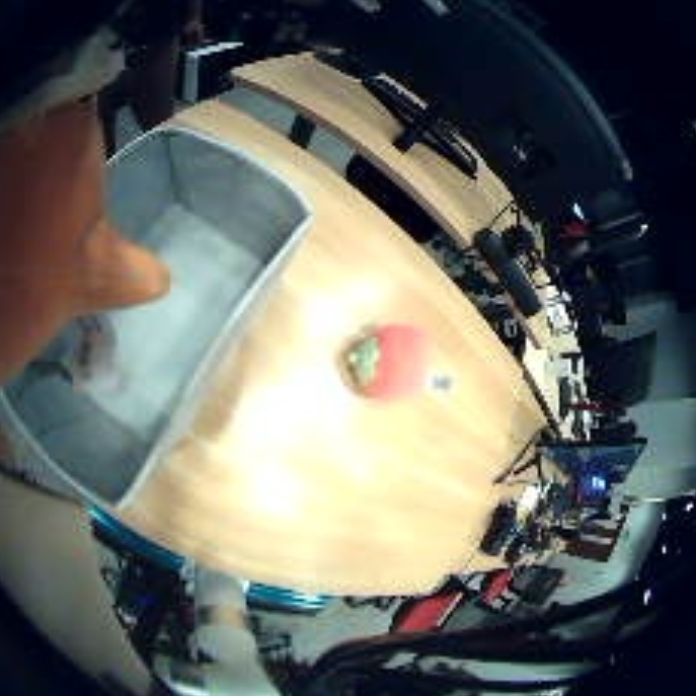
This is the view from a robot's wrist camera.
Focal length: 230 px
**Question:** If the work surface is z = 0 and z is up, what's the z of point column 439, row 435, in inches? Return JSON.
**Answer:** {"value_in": 0.0}

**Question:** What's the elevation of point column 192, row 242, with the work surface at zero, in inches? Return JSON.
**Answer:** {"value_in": 0.6}

